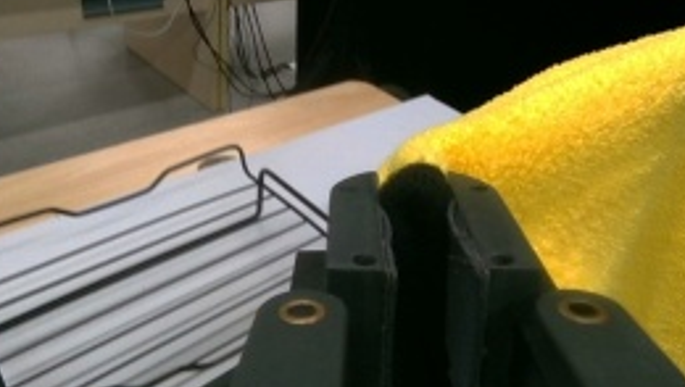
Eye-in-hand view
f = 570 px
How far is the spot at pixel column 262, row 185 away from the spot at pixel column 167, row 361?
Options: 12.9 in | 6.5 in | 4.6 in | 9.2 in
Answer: 6.5 in
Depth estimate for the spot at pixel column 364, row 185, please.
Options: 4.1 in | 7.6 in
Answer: 4.1 in
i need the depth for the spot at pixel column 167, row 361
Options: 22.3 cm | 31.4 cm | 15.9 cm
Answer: 31.4 cm
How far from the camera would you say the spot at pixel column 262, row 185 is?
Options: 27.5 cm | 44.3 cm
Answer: 44.3 cm
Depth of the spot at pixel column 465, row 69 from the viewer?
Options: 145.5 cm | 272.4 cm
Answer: 145.5 cm
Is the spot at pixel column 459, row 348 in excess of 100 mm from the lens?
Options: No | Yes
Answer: No
